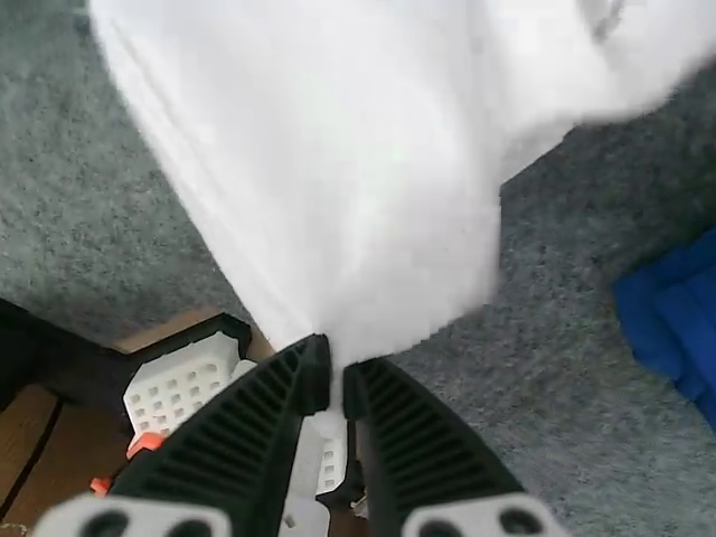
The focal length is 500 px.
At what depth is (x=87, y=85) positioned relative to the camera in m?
0.168

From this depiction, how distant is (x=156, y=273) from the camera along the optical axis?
0.208m

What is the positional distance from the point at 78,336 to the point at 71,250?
47 millimetres

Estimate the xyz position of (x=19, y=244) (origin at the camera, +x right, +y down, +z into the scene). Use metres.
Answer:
(-0.142, -0.010, 0.206)

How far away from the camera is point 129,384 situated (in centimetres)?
22.7

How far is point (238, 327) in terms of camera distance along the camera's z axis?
219mm

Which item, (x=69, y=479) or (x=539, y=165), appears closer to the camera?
(x=539, y=165)

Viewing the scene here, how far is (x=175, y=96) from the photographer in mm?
163

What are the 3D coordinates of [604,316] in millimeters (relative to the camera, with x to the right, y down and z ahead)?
(94, 19, 201)

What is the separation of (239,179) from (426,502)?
0.398 ft

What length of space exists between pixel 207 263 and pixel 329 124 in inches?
3.21

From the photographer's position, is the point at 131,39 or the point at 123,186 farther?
the point at 123,186

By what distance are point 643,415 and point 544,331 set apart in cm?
6.9

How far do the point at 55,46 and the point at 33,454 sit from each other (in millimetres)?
190

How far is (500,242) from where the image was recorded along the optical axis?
0.613 feet

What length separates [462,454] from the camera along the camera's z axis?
3.57 inches

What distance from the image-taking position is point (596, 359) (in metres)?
0.213

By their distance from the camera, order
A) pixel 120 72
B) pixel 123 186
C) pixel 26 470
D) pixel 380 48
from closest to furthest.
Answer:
pixel 380 48, pixel 120 72, pixel 123 186, pixel 26 470

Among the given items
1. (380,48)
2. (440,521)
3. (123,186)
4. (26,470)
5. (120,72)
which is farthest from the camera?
(26,470)

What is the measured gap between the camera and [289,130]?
0.523 ft

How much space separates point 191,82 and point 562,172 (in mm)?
124

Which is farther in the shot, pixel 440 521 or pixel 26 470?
pixel 26 470

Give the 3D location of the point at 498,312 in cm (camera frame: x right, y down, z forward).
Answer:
(5.2, 1.8, 20.4)
